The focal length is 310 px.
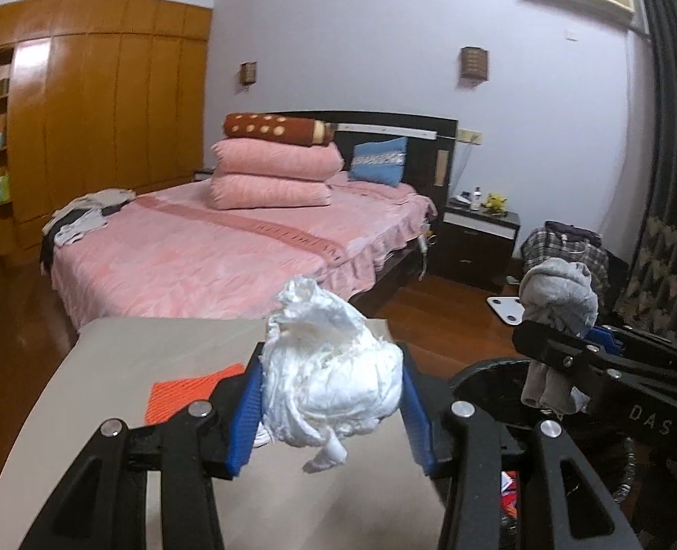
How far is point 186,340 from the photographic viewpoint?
0.477 meters

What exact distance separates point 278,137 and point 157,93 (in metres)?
2.362

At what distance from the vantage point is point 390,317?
59.73 inches

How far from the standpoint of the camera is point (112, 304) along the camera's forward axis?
2.107ft

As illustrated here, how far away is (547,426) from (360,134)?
245.7 centimetres

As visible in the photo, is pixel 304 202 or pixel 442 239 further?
pixel 442 239

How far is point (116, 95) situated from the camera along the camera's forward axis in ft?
6.771

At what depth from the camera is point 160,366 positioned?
41.1 centimetres

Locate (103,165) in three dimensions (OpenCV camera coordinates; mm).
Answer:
(-2292, -1079, 2237)

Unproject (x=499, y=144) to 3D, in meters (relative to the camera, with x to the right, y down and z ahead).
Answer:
(1.119, -0.899, 1.798)

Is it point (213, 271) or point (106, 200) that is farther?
point (106, 200)

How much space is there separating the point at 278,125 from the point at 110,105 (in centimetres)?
225.5

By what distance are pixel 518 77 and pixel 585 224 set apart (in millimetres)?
1112

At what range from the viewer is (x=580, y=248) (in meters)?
1.502

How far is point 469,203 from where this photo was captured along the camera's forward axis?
1872 mm

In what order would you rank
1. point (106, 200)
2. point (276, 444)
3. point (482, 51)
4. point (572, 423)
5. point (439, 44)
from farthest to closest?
point (439, 44) > point (482, 51) > point (106, 200) > point (572, 423) > point (276, 444)

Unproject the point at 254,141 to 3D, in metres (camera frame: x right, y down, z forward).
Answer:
(-0.395, -0.635, 1.335)

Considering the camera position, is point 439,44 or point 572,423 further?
point 439,44

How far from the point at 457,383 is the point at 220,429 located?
41.2cm

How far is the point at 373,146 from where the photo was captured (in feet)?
6.859

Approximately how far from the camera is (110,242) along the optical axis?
970 millimetres

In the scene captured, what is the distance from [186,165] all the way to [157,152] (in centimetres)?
42.8

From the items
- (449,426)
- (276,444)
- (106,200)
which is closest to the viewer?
(449,426)
